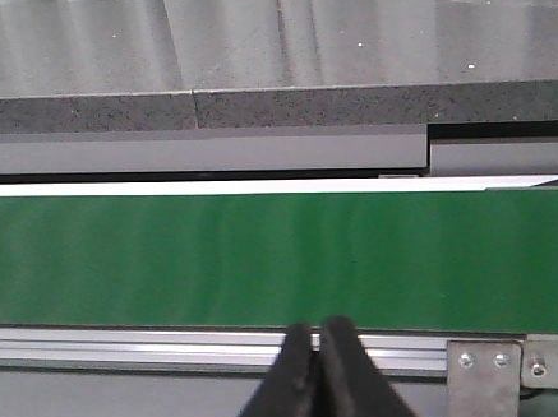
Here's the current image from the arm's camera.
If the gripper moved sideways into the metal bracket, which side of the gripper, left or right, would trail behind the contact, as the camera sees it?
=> left
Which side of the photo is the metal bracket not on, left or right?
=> left
